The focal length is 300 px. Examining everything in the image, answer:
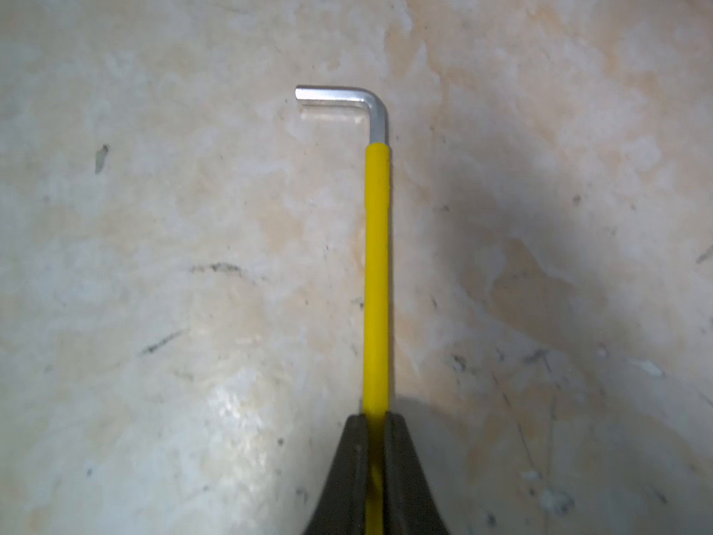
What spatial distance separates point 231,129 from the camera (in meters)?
0.116

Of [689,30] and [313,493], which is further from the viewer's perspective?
[689,30]

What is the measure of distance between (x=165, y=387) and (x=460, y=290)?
4.02 inches

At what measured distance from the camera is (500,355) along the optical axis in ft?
0.336

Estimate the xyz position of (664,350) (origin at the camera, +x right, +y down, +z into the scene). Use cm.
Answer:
(11.0, 2.7, 10.6)

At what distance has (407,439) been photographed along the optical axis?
8.1cm

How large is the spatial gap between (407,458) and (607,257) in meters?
0.102

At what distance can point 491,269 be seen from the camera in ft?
0.358

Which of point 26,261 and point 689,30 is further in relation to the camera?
point 689,30

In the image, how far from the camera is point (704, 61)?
5.10 inches

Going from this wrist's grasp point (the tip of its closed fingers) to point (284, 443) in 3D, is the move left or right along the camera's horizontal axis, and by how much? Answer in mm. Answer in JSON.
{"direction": "left", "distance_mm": 24}

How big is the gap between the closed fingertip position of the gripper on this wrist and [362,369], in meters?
0.019

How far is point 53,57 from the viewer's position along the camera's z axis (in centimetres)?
12.0

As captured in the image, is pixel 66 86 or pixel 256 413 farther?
pixel 66 86

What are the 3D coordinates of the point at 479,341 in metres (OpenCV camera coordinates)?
(0.042, 0.024, 0.103)

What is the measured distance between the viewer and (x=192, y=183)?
0.111 m

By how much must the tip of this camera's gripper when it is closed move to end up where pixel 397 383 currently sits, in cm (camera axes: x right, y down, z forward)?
(1.2, -1.4, 0.3)

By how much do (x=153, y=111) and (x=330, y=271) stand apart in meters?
0.092

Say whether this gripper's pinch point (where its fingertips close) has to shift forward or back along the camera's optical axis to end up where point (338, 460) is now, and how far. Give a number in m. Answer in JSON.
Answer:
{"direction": "back", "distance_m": 0.022}

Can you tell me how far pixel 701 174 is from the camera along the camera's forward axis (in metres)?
0.121

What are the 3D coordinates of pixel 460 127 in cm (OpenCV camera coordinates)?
(4.2, -5.3, 12.1)

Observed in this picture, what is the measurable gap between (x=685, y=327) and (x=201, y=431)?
0.170m

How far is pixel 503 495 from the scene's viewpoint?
0.093 metres

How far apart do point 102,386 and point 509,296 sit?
5.41 inches
